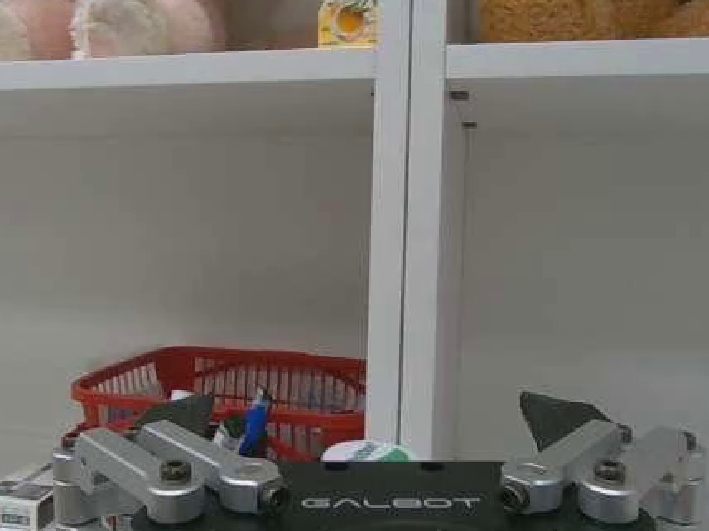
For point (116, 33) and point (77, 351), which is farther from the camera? point (77, 351)
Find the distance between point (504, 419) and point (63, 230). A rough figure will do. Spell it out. forty-nine centimetres
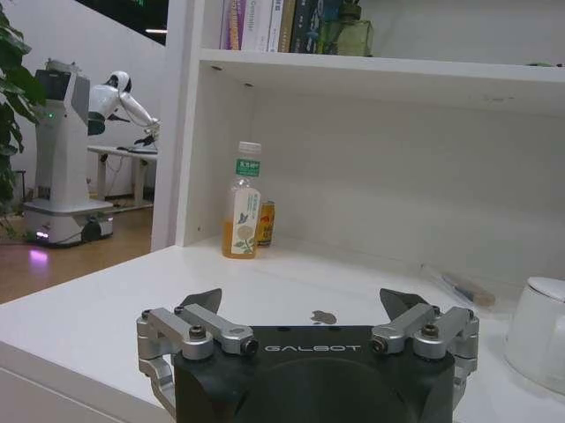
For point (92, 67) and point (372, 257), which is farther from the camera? point (92, 67)
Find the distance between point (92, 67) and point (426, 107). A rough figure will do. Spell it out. four hundred thirty-four centimetres
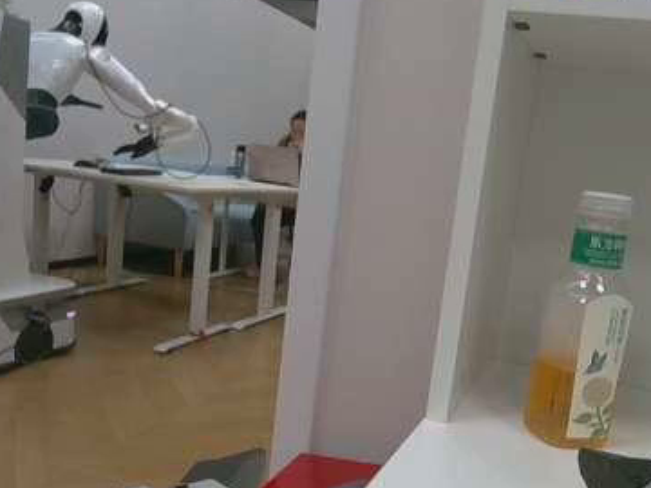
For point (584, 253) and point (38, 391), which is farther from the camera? point (38, 391)
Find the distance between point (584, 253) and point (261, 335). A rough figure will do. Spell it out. three hundred sixteen centimetres
